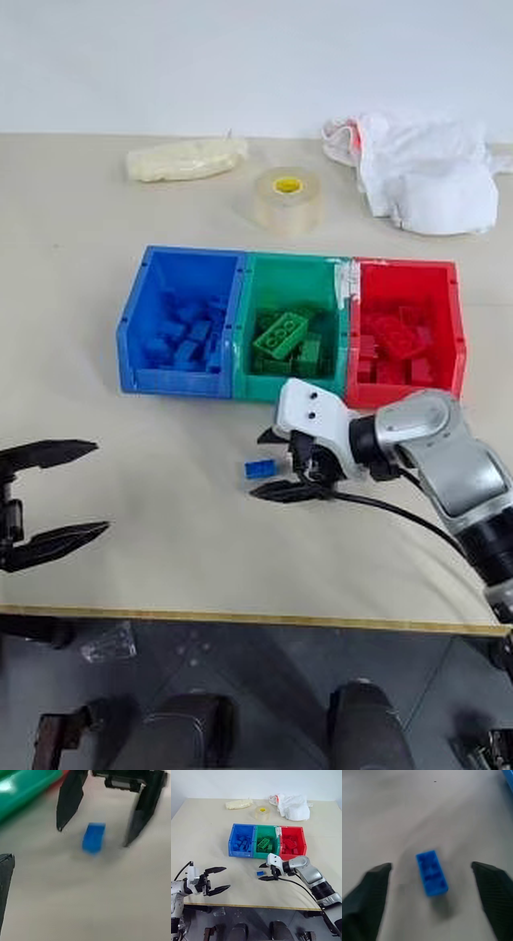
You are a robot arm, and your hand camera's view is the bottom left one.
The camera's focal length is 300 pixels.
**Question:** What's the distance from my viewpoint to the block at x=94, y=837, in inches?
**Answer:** roughly 9.5 inches

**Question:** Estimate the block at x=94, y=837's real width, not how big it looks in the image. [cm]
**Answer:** roughly 1.6 centimetres

